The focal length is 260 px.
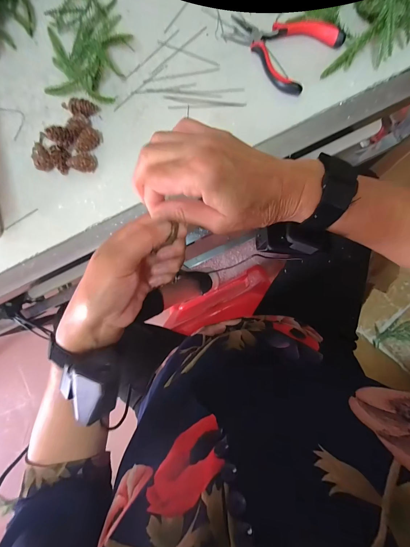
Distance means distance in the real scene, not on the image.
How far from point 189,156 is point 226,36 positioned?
27.0 cm

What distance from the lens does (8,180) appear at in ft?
1.199

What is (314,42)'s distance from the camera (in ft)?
1.024

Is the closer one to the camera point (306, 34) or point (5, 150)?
point (306, 34)

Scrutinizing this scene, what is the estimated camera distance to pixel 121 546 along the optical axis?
0.163 m

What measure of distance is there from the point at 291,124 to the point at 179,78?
0.160 metres

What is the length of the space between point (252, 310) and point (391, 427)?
1.315 ft

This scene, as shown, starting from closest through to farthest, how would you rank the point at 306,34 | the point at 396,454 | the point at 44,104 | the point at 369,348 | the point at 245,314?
the point at 396,454 < the point at 306,34 < the point at 44,104 < the point at 245,314 < the point at 369,348

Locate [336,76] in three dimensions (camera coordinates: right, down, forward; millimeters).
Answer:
(161, -240, 315)

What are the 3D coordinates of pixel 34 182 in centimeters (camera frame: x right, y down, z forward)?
(-23.6, -12.6, 35.7)

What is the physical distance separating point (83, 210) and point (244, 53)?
287 mm

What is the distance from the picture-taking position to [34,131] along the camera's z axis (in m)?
0.359

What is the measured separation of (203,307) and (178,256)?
0.531 meters

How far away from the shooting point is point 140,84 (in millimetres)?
345

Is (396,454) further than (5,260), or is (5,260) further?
(5,260)

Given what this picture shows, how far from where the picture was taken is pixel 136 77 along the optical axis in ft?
1.133

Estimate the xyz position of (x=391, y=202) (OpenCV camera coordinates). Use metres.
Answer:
(0.139, -0.053, 0.193)

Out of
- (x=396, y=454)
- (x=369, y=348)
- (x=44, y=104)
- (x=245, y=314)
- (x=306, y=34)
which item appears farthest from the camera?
(x=369, y=348)

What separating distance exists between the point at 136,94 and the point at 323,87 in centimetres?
23.8

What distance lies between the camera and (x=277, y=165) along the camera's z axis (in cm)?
19.5

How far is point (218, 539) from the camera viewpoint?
0.489 ft

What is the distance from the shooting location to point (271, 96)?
320mm

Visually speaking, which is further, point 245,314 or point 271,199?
point 245,314
